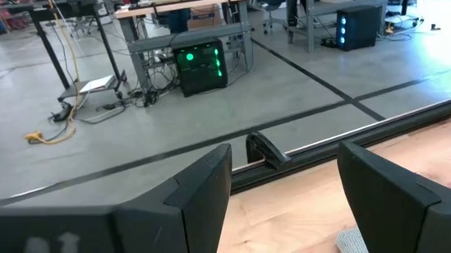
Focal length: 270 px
[request] Compared with the jaws, is the grey cloth at column 350, row 241 on the left or the right?
[reply] Right for the grey cloth at column 350, row 241.
[request] To point directly at the grey cloth at column 350, row 241, which way does the arm need to shift in the wrist camera view, upward or downward?
[reply] Down in the wrist-cam view.
[request] How far from the camera would you say the grey cloth at column 350, row 241 is?
[reply] The camera is 242 mm from the grey cloth at column 350, row 241.
